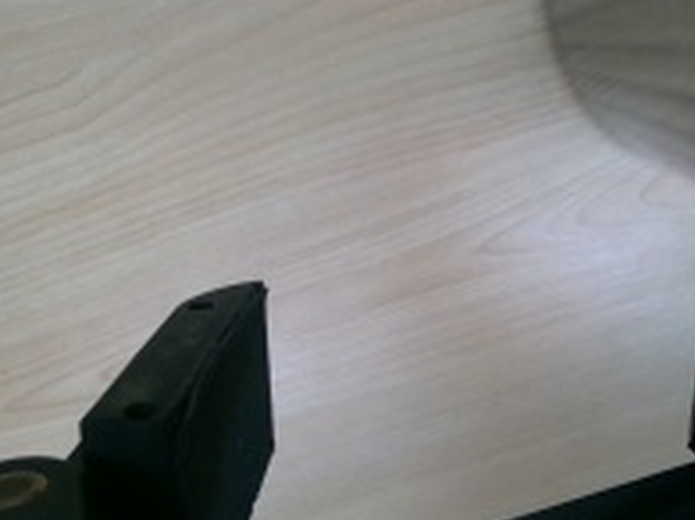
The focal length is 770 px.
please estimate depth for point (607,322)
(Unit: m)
0.359
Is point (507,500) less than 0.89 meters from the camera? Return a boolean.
true
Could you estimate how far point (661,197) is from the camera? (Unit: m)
0.344
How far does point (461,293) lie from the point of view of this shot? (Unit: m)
0.357
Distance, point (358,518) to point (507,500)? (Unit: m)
0.077
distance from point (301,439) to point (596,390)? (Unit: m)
0.147
